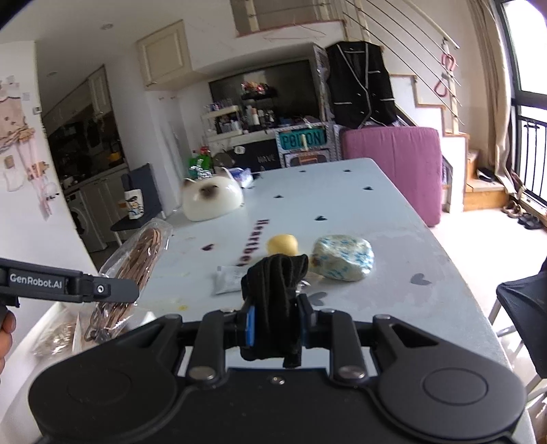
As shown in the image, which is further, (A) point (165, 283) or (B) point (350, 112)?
(B) point (350, 112)

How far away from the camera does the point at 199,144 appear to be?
239.1 centimetres

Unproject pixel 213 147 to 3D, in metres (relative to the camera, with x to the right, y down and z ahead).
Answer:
(-0.546, -0.755, 1.991)

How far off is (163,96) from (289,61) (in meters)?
1.177

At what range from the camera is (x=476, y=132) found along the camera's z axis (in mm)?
1826

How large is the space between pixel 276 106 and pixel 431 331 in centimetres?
221.0

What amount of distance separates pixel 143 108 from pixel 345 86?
163.9 cm

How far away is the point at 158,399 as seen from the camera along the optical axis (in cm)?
4.3

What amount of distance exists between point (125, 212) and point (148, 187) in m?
0.624

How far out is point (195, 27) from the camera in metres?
1.370

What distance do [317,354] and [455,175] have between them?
6.985 feet

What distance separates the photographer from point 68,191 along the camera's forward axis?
2.238 metres

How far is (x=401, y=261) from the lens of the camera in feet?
1.180

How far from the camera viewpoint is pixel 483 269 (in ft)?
3.955

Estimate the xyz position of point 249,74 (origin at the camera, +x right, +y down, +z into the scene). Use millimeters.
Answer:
(-266, -1454, 1937)

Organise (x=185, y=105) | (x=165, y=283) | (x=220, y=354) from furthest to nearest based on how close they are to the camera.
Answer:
(x=185, y=105) > (x=165, y=283) > (x=220, y=354)

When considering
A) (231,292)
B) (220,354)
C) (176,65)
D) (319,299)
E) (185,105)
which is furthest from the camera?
(185,105)

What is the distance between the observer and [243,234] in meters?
0.550

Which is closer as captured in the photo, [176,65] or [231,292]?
[231,292]

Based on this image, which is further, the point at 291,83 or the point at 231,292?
the point at 291,83

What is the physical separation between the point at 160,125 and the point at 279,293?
2299mm

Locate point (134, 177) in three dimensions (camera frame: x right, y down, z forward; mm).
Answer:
(-1146, -474, 1748)

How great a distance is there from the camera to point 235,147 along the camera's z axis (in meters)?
1.959
